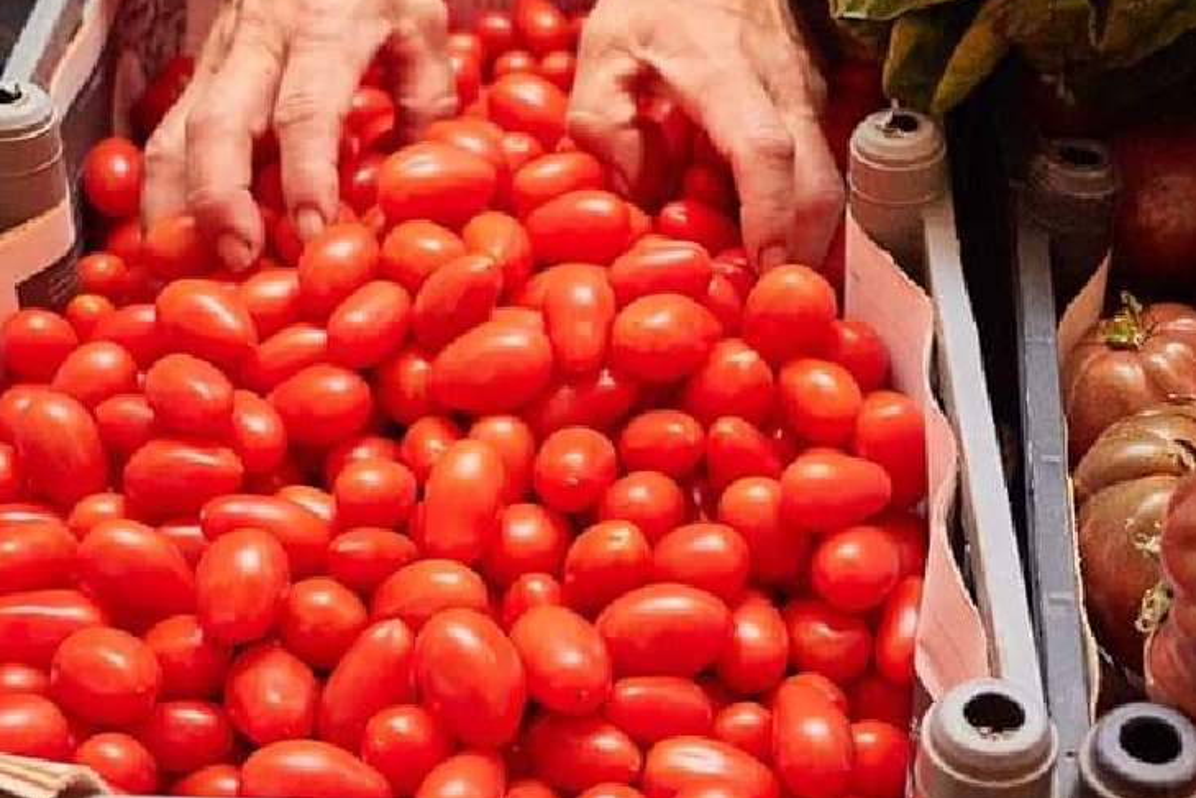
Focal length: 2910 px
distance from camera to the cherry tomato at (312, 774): 80 cm
